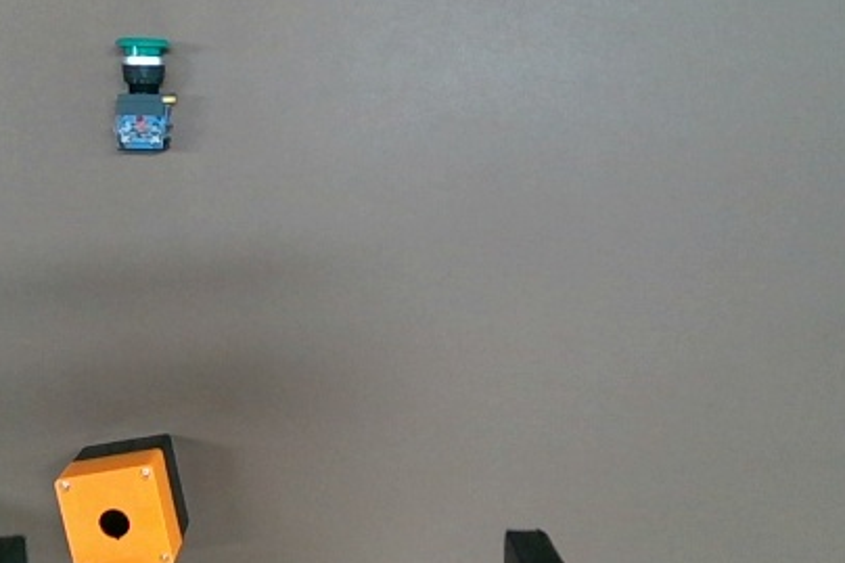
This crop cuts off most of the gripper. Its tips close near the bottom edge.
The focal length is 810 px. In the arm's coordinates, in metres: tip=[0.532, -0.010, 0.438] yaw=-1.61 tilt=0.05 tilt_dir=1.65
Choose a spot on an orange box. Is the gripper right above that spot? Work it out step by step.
Orange box: at (118, 494)
Spot straight below the gripper: (331, 259)
Offset right in the image ≈ -0.152 m
Offset up in the image ≈ -0.160 m
Image right, in the arm's axes = (cos(yaw), sin(yaw)) = (cos(-1.61), sin(-1.61)) = (-0.039, -0.999)
Image up, in the arm's axes = (-sin(yaw), cos(yaw)) = (0.999, -0.039)
Move = offset right · image right + offset up · image up = -0.152 · (-0.039, -0.999) + (-0.160) · (0.999, -0.039) = (-0.154, 0.158) m
Goal = tip + move = (0.532, -0.010) + (-0.154, 0.158) = (0.378, 0.148) m
Length of the move = √((-0.154)² + 0.158²) = 0.221 m
Lined up (within 0.02 m)? 0.221 ≥ 0.02, so no
